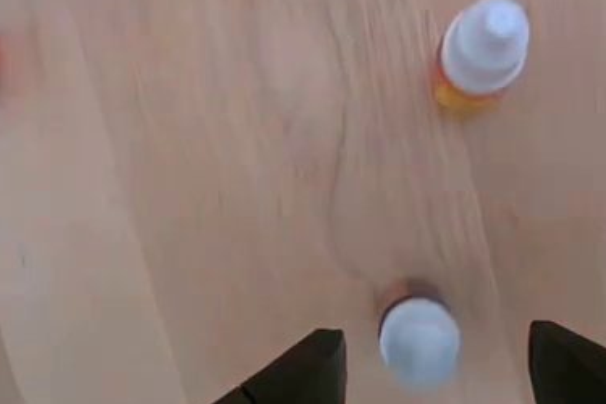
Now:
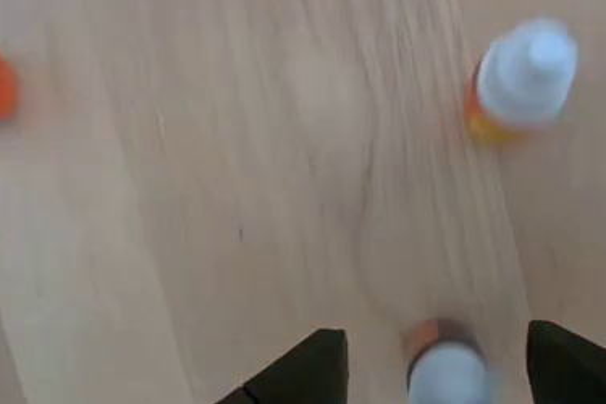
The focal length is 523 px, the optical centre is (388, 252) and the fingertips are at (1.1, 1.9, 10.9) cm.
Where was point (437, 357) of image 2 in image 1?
[406, 312]
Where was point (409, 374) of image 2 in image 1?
[380, 327]
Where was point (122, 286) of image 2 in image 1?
[103, 255]
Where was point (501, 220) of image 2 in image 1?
[467, 186]
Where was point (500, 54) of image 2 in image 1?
[461, 25]
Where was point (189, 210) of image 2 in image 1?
[169, 178]
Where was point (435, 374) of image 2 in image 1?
[404, 327]
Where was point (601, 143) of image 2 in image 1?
[558, 112]
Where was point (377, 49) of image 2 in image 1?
[348, 18]
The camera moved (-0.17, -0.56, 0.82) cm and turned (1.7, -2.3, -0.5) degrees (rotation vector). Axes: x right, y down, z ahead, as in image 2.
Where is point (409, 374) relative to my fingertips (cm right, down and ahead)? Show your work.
Match in image 1: (380, 327)
Lens distortion: small
With the camera's turn undone = (380, 327) rotated by (-1.7, 2.3, 0.5) degrees = (400, 343)
Disparity in y = 343 - 374 = -31 px
Pixels from centre = 343 - 252 = 91 px
Depth = (focal length * move down - pixels from centre * move ahead) / disparity = (523 * (-0.56) - 91 * 0.82) / (-31) = (-292.88 - 74.62) / (-31) = -367.5 / (-31) = 11.9 cm
Right of the camera = (x - centre x) * depth / focal length = (409 - 388) * 11.9 / 523 = 0.5 cm
Down from the camera = (y - centre y) * depth / focal length = (374 - 252) * 11.9 / 523 = 2.8 cm
From the fingertips = (right, down, depth) - fingertips = (0.5, 2.8, 11.9) - (1.1, 1.9, 10.9) = (-0.6, 0.9, 1.0) cm
Between the fingers? maybe
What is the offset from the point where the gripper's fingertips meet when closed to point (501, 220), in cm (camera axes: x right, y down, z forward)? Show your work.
Match in image 1: (467, 186)
Lens distortion: small
With the camera's turn undone = (467, 186) rotated by (-1.7, 2.3, 0.5) degrees = (489, 202)
Disparity in y = 202 - 220 = -18 px
Pixels from centre = 202 - 252 = -50 px
Depth = (focal length * move down - pixels from centre * move ahead) / disparity = (523 * (-0.56) - (-50) * 0.82) / (-18) = (-292.88 - (-41)) / (-18) = -251.88 / (-18) = 14.0 cm
Right of the camera = (x - centre x) * depth / focal length = (501 - 388) * 14.0 / 523 = 3.0 cm
Down from the camera = (y - centre y) * depth / focal length = (220 - 252) * 14.0 / 523 = -0.9 cm
From the fingertips = (right, down, depth) - fingertips = (3.0, -0.9, 14.0) - (1.1, 1.9, 10.9) = (1.9, -2.8, 3.1) cm
Between the fingers? no
